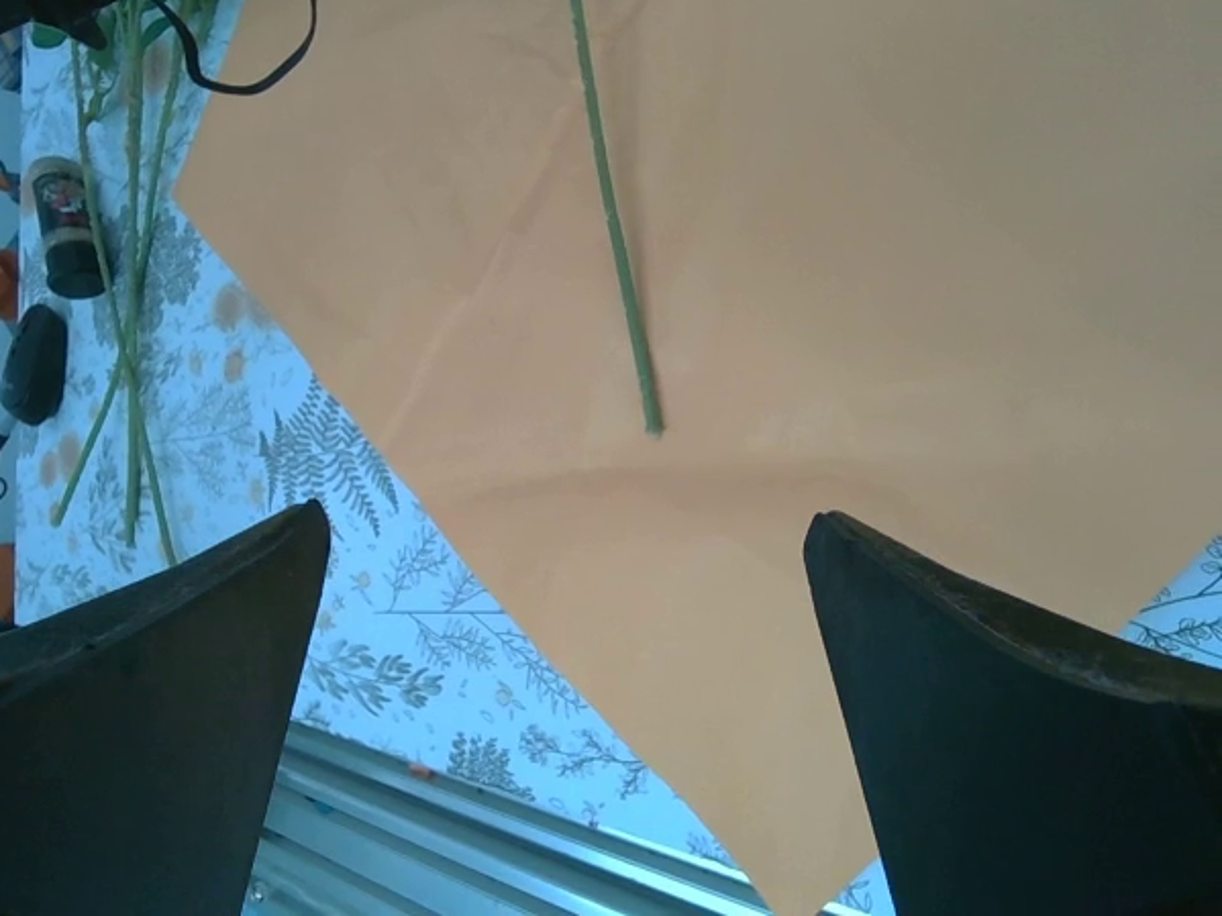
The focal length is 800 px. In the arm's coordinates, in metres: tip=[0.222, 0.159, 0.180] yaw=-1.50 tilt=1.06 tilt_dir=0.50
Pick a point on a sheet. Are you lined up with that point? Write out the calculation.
Sheet: pixel (896, 245)
Going straight down, the gripper lands at: (849, 496)
Gap right in the image ≈ 0.018 m
Gap up in the image ≈ 0.087 m
Image right, in the arm's axes = (cos(yaw), sin(yaw)) = (cos(-1.50), sin(-1.50)) = (0.071, -0.997)
Image up, in the arm's axes = (-sin(yaw), cos(yaw)) = (0.997, 0.071)
Move = gap right × image right + gap up × image up = 0.018 × (0.071, -0.997) + 0.087 × (0.997, 0.071) = (0.088, -0.012) m
New position = tip + move = (0.222, 0.159) + (0.088, -0.012) = (0.310, 0.147) m
Distance to move = √(0.088² + (-0.012)²) = 0.089 m
Lined up (within 0.02 m)? 0.089 ≥ 0.02, so no
